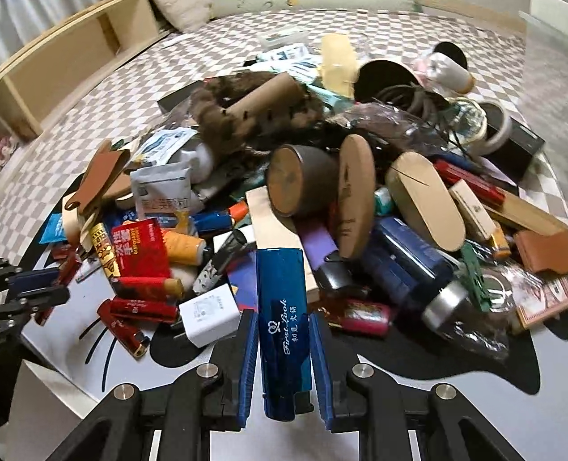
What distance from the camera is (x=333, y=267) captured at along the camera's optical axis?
0.185 metres

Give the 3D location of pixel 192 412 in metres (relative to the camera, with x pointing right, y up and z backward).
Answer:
(-0.024, -0.047, -0.058)

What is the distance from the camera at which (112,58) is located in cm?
90.3

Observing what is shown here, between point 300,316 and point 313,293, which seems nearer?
point 300,316

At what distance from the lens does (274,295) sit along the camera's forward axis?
0.117m

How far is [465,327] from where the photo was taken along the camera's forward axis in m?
0.164

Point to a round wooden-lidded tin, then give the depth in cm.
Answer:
(300,187), 18.9 cm

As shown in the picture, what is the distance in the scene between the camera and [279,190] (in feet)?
0.697

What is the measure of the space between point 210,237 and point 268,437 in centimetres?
17.9

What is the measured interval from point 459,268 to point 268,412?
0.160 meters

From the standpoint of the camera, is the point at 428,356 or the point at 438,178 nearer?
the point at 428,356

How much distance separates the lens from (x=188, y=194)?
0.240 m

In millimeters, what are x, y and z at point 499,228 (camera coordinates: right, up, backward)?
(205, 5, -203)

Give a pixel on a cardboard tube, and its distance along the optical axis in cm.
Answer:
[264, 98], 26.4 cm

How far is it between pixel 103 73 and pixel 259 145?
36.69 inches

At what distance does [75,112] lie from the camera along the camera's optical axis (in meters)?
0.600

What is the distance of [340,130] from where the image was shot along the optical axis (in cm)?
23.0

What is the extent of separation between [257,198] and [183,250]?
0.082 meters

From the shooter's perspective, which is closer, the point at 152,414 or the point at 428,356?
the point at 152,414
